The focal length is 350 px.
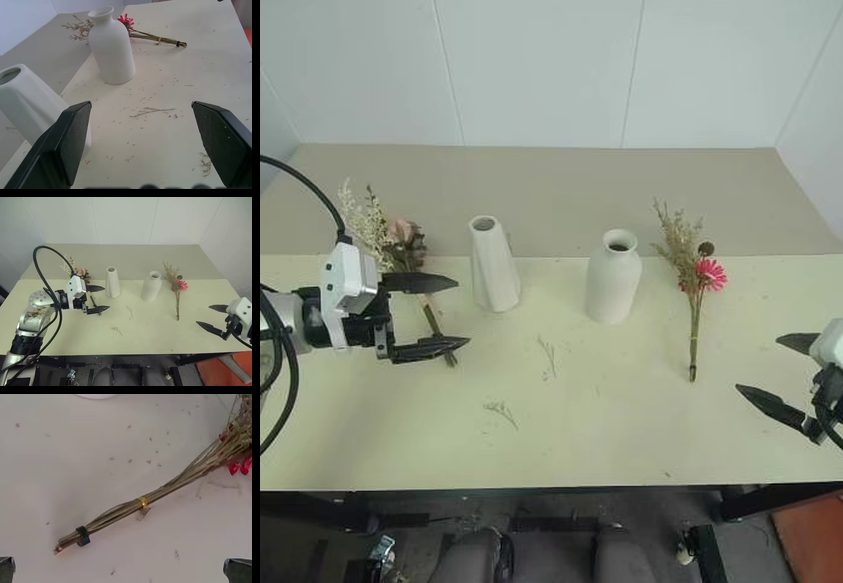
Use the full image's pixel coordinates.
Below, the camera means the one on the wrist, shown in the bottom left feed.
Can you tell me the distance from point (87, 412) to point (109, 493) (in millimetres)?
73

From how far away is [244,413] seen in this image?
291 millimetres

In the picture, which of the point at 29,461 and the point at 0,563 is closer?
the point at 0,563

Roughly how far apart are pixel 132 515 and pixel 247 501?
0.114 m

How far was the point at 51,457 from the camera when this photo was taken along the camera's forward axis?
24.6cm

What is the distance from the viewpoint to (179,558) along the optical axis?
24.6cm

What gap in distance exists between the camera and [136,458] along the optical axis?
11.01 inches

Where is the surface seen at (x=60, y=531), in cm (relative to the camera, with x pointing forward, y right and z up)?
(22.0, -4.2, -2.7)

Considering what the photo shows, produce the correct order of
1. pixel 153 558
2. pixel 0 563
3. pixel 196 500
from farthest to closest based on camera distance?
pixel 196 500, pixel 153 558, pixel 0 563

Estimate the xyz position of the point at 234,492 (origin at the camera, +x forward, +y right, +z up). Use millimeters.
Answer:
(305, 92, -4)

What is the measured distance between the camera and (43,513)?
0.726 ft

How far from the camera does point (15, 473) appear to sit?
228mm

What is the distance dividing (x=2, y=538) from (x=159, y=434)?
16.3 centimetres

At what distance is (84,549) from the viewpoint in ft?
0.720

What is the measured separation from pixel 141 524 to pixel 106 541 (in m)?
0.032

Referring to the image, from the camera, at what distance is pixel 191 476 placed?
0.859ft

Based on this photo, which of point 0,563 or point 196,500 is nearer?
point 0,563
